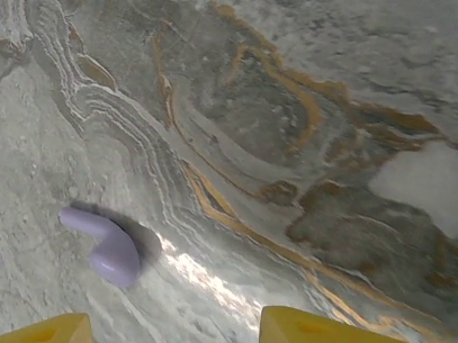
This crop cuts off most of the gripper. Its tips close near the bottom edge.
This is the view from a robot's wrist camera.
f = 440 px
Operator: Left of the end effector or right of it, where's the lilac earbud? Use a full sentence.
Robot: To center on the lilac earbud, the arm must translate left.
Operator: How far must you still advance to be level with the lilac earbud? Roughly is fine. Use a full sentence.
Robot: Depth-wise, along the approach, the lilac earbud lies in front of the fingers by 3 centimetres.
